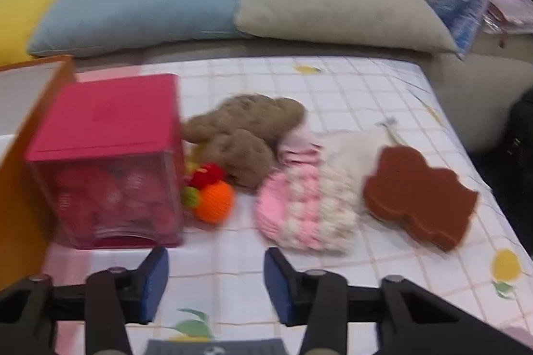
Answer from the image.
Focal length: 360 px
Operator: If this image were projected onto a thin screen and watched from in front of the screen, would the brown plush toy appear to the left or right of the brown sponge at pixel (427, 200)?
Robot: Left
Operator: Would the claim that the brown sponge is larger than the orange pompom be incorrect for the real objects?
Robot: No
Operator: If someone subtracted the length of the orange pompom from the length of the brown sponge and got a positive number, did they make an error?
Robot: No
Operator: Reading this photo right to left, which comes first, the brown plush toy or the brown sponge?
Robot: The brown sponge
Operator: In image coordinates where y increases downward, which object has the bigger y value: the orange pompom or the brown plush toy?
Robot: The orange pompom
